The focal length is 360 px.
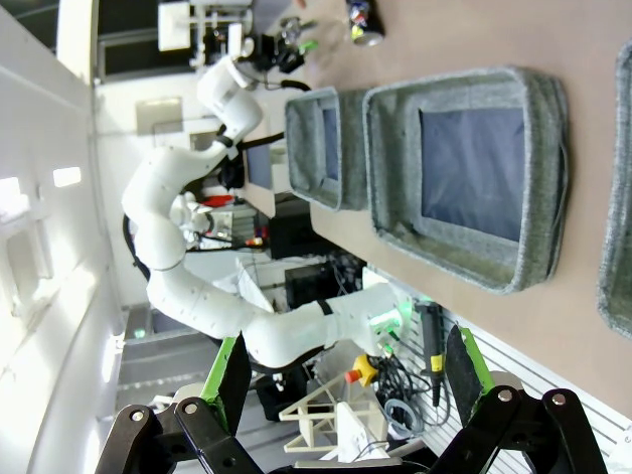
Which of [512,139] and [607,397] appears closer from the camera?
[607,397]

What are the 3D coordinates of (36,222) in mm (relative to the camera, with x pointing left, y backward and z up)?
(2517, -2656, 138)

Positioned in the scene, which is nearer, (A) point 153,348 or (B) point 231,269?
(B) point 231,269

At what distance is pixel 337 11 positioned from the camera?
2.252ft

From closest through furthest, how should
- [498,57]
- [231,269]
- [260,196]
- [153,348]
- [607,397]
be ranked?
[607,397]
[498,57]
[260,196]
[231,269]
[153,348]

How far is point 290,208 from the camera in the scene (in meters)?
1.956

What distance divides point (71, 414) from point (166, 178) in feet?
10.009

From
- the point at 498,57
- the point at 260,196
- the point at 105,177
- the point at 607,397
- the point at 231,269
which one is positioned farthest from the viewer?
the point at 105,177

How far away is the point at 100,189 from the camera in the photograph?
5.351 metres

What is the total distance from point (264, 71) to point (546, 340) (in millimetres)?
766

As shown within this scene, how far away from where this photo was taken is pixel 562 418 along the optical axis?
0.076 m

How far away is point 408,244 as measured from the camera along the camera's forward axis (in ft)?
1.687

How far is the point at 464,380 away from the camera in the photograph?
11.3cm

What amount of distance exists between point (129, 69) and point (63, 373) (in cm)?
482.7

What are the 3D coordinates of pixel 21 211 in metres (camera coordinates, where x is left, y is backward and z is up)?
(2.391, -2.315, 0.216)

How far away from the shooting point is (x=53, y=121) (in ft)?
10.806

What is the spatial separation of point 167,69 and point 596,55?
646.5 cm

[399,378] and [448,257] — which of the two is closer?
[448,257]

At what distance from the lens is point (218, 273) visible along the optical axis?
9.006 ft

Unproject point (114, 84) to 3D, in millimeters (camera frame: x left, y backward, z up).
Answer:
(3341, -5129, 2549)

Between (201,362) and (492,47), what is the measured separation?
194.09 inches

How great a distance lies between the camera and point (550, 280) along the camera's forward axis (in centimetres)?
34.8

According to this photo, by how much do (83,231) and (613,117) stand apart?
16.774ft
